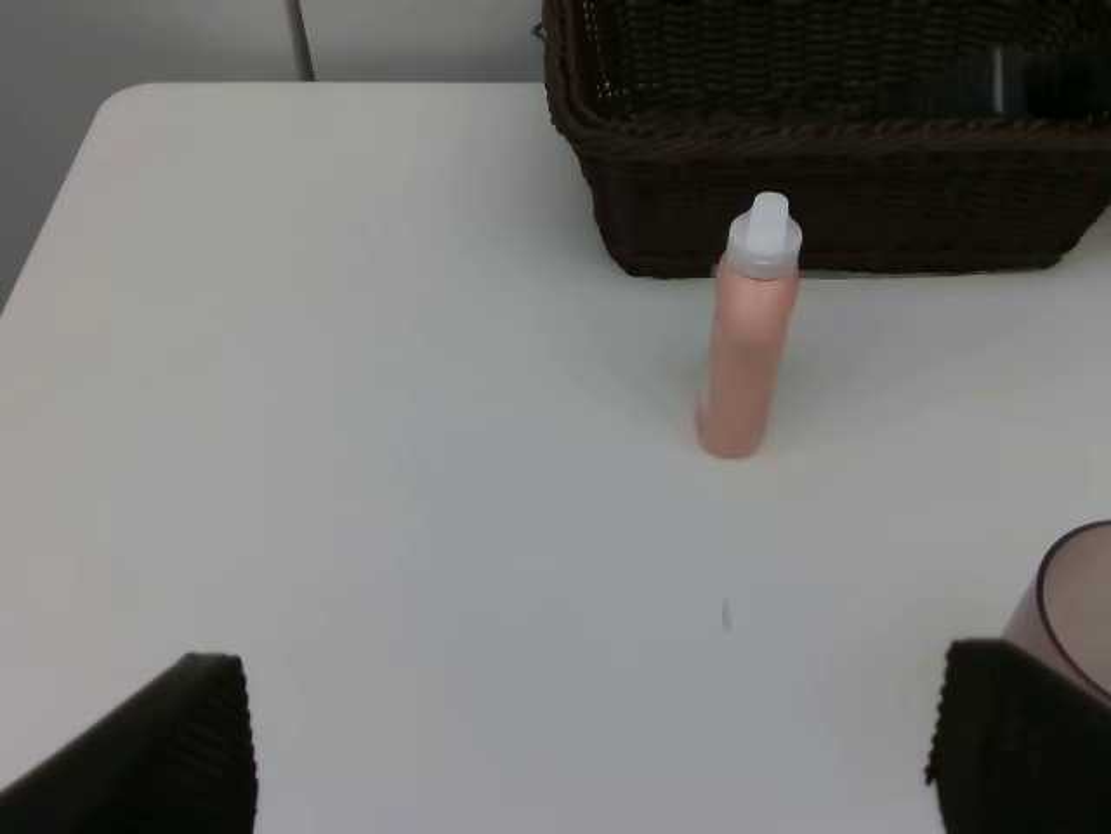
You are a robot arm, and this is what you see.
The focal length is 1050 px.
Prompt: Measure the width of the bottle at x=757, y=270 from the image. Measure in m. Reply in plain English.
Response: I'd put it at 0.028 meters.

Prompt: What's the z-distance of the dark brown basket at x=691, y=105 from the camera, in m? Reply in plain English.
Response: Approximately 0.623 meters.

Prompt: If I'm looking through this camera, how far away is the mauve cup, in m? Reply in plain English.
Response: Its depth is about 0.323 meters.

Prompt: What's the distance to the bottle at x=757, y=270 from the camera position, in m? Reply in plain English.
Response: Close to 0.393 meters.

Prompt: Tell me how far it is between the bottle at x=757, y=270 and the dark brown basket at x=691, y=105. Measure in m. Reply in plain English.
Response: roughly 0.265 meters

